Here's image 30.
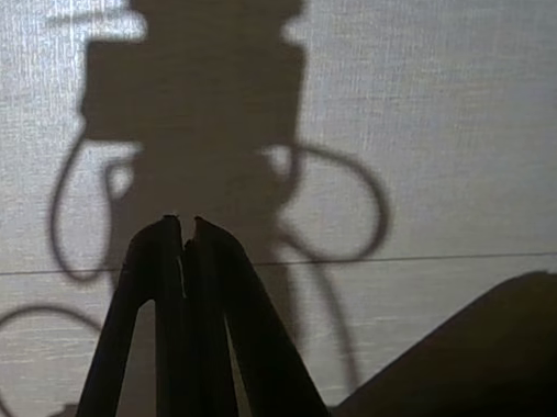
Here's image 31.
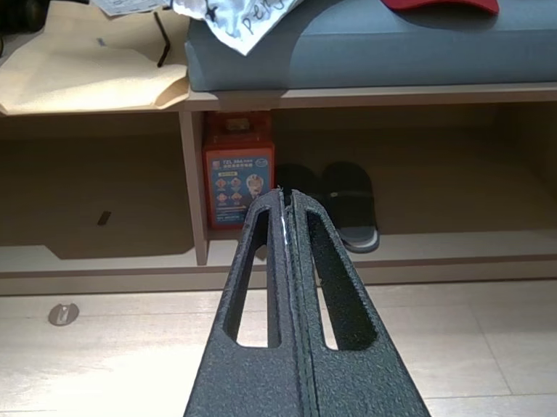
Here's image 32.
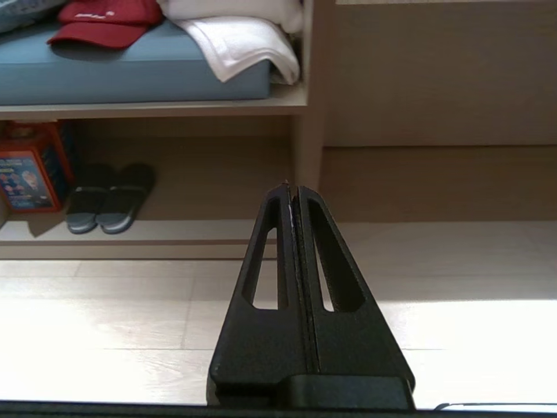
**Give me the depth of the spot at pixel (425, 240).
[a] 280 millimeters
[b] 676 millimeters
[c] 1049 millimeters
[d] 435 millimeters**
c

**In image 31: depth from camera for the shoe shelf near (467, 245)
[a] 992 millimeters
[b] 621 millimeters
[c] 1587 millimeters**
a

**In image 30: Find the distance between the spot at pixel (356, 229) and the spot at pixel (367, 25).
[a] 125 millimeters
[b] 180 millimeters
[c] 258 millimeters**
a

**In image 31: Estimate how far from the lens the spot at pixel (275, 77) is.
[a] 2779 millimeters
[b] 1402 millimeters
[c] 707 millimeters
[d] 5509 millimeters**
c

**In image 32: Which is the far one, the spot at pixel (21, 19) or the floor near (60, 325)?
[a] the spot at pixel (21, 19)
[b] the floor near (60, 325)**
b

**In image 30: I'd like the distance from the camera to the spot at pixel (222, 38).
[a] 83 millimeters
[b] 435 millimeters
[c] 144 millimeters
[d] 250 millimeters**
b

